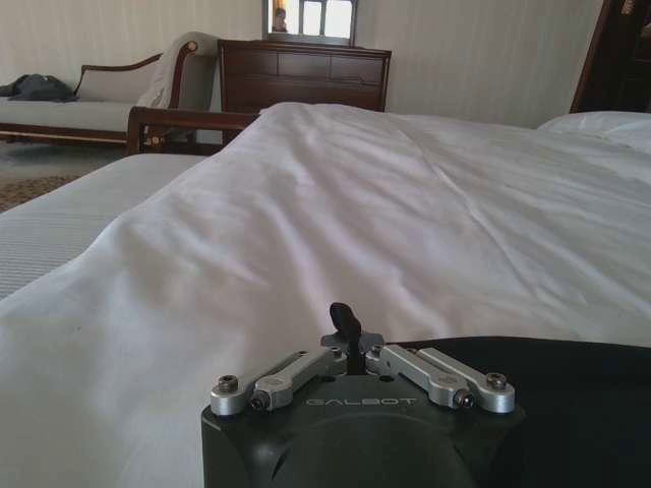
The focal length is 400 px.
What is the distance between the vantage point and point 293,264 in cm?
31.5

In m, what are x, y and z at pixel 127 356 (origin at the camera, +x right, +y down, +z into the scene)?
(-0.100, 0.053, 0.199)

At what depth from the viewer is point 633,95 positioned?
3.000m

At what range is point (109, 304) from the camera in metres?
0.237

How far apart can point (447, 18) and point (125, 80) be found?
2527 mm

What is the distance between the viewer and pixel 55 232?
2.460 feet

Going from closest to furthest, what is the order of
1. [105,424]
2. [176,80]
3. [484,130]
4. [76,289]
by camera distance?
[105,424], [76,289], [484,130], [176,80]

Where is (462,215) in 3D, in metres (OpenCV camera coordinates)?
(0.149, -0.038, 0.445)

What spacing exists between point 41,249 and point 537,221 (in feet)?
2.521

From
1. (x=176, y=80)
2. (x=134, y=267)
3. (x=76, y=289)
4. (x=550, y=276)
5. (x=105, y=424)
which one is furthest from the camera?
(x=176, y=80)

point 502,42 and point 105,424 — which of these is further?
point 502,42

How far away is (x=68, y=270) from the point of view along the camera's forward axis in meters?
0.279

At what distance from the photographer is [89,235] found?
2.459 feet

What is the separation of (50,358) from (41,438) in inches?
2.00

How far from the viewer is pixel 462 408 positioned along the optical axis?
12.7cm

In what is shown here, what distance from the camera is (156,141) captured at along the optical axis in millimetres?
2529

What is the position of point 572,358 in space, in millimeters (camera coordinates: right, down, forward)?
(136, 61, 221)

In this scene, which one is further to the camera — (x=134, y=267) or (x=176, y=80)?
(x=176, y=80)

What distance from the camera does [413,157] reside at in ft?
2.232

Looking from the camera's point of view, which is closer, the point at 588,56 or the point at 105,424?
the point at 105,424

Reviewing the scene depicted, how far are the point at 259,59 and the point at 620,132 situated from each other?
2.236 metres

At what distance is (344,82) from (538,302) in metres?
2.748

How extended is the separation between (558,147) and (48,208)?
1.175 m
